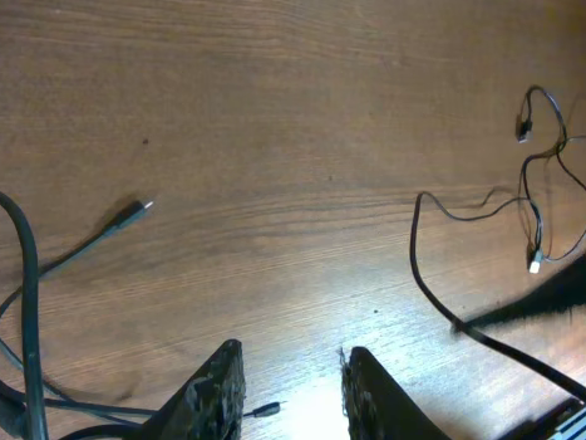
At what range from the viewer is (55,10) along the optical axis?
28.8cm

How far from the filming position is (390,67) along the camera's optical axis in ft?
1.441

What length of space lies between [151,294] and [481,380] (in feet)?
1.379

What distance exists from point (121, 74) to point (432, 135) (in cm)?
33.2

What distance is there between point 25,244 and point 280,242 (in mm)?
193

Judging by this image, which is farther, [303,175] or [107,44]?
[303,175]

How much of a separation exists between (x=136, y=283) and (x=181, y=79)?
164 mm

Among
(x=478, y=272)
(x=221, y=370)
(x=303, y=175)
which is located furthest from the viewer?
(x=478, y=272)

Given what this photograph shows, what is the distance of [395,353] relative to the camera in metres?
0.436

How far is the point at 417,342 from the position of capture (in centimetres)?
45.2

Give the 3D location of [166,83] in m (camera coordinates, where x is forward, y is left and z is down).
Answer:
(0.324, 0.100, -0.108)

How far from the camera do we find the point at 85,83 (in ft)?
0.972

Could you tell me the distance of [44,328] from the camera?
0.282 m

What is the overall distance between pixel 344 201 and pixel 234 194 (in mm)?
116

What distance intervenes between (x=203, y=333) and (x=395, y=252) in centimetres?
21.9

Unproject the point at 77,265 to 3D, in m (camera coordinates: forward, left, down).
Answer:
(0.292, 0.153, 0.033)

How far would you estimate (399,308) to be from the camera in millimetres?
440

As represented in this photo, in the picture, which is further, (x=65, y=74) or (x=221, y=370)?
(x=65, y=74)

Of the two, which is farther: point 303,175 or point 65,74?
point 303,175

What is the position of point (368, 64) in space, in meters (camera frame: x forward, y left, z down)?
(0.424, -0.079, -0.162)

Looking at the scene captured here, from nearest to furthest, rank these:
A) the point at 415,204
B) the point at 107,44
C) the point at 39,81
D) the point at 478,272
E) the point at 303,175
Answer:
1. the point at 39,81
2. the point at 107,44
3. the point at 303,175
4. the point at 415,204
5. the point at 478,272

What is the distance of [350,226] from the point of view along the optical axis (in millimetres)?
409

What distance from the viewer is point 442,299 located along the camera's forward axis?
47.2 cm
